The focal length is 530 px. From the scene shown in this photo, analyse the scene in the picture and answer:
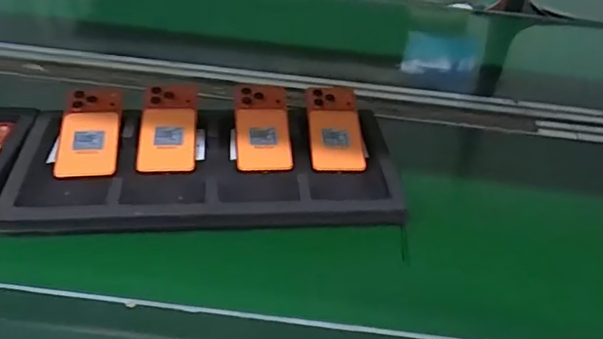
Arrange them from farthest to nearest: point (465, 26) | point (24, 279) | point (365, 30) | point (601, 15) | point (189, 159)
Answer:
point (365, 30)
point (465, 26)
point (601, 15)
point (189, 159)
point (24, 279)

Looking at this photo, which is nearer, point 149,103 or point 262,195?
point 262,195

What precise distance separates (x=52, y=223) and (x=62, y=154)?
0.129 metres

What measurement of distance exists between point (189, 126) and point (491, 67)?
3.061 ft

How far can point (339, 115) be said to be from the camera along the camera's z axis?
2.644ft

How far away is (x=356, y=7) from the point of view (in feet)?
8.584

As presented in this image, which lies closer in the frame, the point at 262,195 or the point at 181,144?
the point at 262,195

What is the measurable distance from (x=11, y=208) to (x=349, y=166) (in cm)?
42.3

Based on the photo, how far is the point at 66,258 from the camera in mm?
674

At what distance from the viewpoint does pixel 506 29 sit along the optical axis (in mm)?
1303

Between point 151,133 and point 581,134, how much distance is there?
685mm

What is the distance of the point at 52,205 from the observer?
2.085ft

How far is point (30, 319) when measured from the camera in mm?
582

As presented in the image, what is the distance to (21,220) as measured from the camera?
24.02 inches

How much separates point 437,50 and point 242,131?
180.9 centimetres

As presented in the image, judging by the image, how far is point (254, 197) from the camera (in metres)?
0.664

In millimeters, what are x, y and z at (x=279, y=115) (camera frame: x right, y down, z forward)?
(-32, -79, 791)

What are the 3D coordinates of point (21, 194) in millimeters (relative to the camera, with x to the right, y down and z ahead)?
(-335, 31, 645)

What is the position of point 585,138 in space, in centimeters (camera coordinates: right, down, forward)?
(46.9, -5.2, 87.3)

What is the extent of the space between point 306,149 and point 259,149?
67 millimetres

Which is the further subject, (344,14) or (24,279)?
(344,14)

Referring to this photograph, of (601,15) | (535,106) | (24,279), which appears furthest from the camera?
(601,15)

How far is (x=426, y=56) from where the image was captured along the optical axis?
95.58 inches
